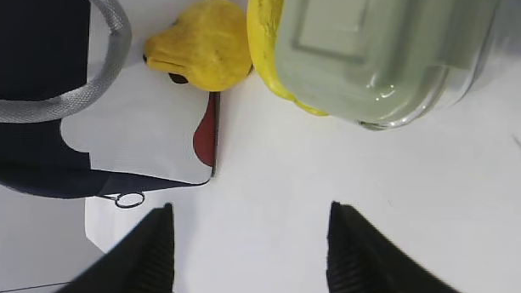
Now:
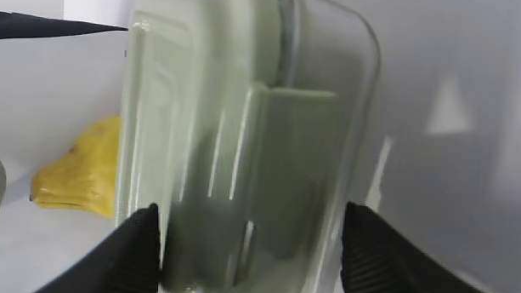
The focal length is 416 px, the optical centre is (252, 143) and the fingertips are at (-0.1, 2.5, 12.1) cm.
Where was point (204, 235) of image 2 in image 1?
out of view
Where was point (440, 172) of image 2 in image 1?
out of view
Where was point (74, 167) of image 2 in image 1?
[181, 32]
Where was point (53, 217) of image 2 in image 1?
[152, 87]
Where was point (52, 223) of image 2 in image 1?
[150, 92]
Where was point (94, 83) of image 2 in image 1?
out of view
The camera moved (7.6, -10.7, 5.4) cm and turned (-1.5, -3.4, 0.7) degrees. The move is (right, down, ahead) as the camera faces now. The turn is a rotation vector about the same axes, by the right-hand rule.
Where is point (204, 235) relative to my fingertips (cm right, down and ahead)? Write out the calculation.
Same point in image 1: out of view, so can't triangulate
Depth by eye: about 10.3 cm
Right of the camera = (x - centre x) * depth / focal length = (204 - 252) * 10.3 / 416 = -1.2 cm
Down from the camera = (y - centre y) * depth / focal length = (235 - 143) * 10.3 / 416 = 2.3 cm
Offset = (right, down, depth) - fingertips = (-1.2, 2.3, 10.3) - (-0.1, 2.5, 12.1) = (-1.1, -0.2, -1.8) cm
Between the fingers? yes
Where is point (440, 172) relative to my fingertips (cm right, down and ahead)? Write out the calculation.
Same point in image 1: out of view, so can't triangulate
Depth by eye: about 11.0 cm
Right of the camera = (x - centre x) * depth / focal length = (440 - 252) * 11.0 / 416 = 5.0 cm
Down from the camera = (y - centre y) * depth / focal length = (172 - 143) * 11.0 / 416 = 0.8 cm
Offset = (right, down, depth) - fingertips = (5.0, 0.8, 11.0) - (-0.1, 2.5, 12.1) = (5.1, -1.7, -1.1) cm
Between the fingers? no
